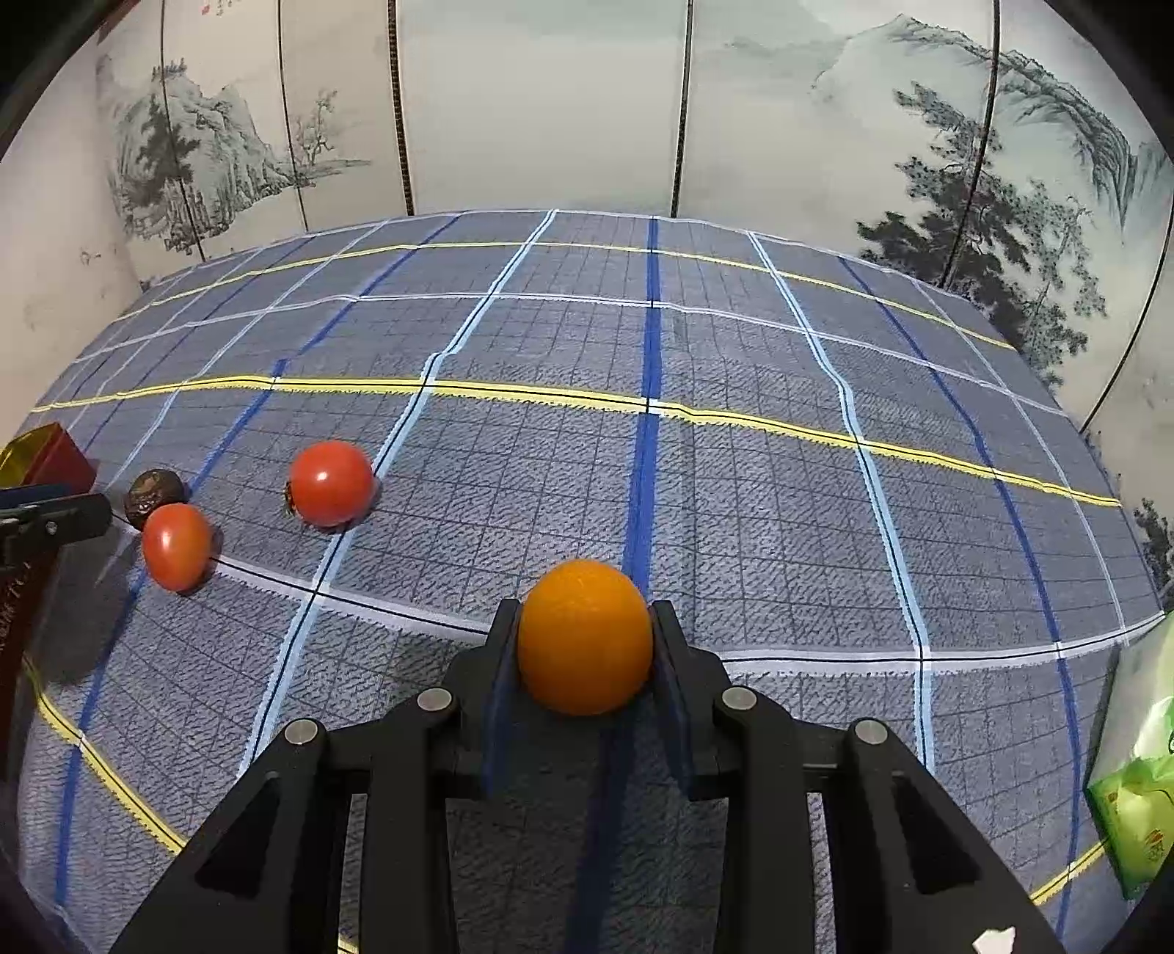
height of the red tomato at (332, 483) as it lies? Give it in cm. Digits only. 2.6
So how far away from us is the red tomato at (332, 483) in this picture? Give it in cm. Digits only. 13.3
